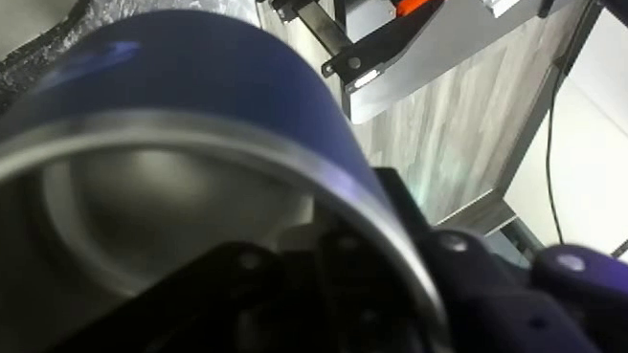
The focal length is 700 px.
Using depth, how far is pixel (591, 227) from pixel (349, 205)? [meters] No need to be exact.
The distance of pixel (591, 227) from pixel (349, 205) is about 4.6 meters.

Depth comparison between pixel (100, 229) and pixel (561, 226): which is farther?
In terms of distance to the camera, between pixel (100, 229) and pixel (561, 226) the larger belongs to pixel (561, 226).

Which is further into the scene, pixel (459, 183) or pixel (410, 170)?
Checking pixel (459, 183) against pixel (410, 170), the farther from the camera turns out to be pixel (459, 183).

Pixel (365, 40) and pixel (349, 205): which is further from the camera?
Between pixel (365, 40) and pixel (349, 205), the greater distance from the camera belongs to pixel (365, 40).

Let me know the depth of pixel (591, 227). [meters] No need to be exact.
Measured from the camera, pixel (591, 227) is 4.4 meters away.

Tell me the distance between pixel (459, 183) and pixel (100, 229). [meters] No need to be exact.
From pixel (459, 183) to pixel (100, 229) it is 4.8 meters.

